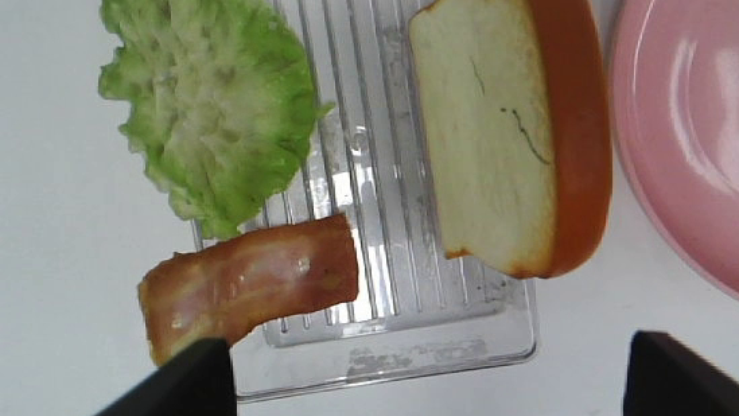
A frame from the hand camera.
Give the along-axis distance from the fingertip plane to the lettuce at pixel <209, 102>.
17.7cm
Is the lettuce at pixel <209, 102> left or right of the gripper, and by how much?
left 8.9cm
In camera terms, does the TCP go up or down to point at the lettuce at pixel <209, 102>?
up
